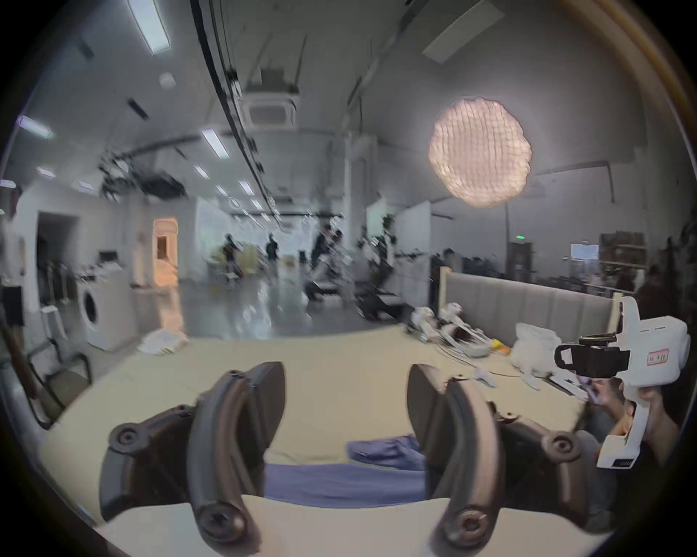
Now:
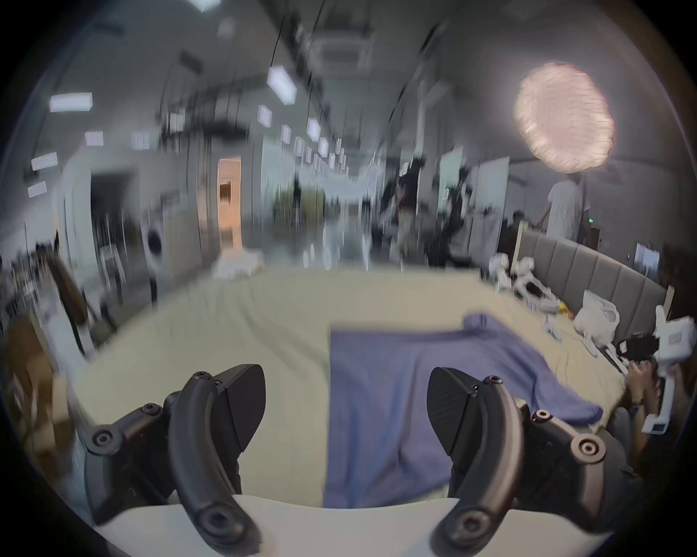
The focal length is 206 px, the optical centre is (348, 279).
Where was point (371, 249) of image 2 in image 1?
[307, 304]
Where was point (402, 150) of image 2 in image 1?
[332, 203]
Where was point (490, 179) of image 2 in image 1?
[414, 224]
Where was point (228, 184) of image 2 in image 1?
[165, 239]
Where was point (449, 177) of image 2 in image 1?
[375, 226]
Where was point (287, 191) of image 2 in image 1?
[222, 247]
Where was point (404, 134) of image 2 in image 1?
[333, 188]
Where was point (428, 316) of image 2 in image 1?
[344, 390]
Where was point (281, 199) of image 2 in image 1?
[216, 255]
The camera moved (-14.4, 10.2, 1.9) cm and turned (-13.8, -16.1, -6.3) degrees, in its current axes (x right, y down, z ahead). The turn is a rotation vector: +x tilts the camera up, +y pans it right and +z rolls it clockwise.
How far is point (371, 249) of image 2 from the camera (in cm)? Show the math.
In image 1: (307, 304)
Lens distortion: small
With the camera's turn undone = (307, 304) rotated by (13.8, 16.1, 6.3) degrees = (366, 253)
Shift in x = 366 − 371 = -5 px, too small to triangulate
Depth ≈ 425.7 cm
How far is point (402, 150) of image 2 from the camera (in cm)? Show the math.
In image 1: (332, 203)
Lens distortion: too large to triangulate
Depth ≈ 638.4 cm
